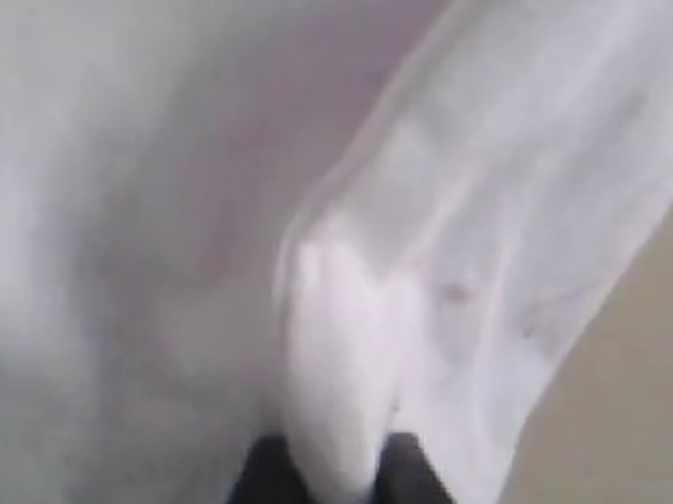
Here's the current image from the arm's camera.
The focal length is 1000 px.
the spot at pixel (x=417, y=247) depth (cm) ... 13.8
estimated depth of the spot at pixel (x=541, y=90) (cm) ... 13.1
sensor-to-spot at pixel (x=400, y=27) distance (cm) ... 13.2
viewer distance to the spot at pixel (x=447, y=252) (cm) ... 13.8
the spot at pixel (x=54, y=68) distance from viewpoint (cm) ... 13.6
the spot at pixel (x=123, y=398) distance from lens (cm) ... 15.3
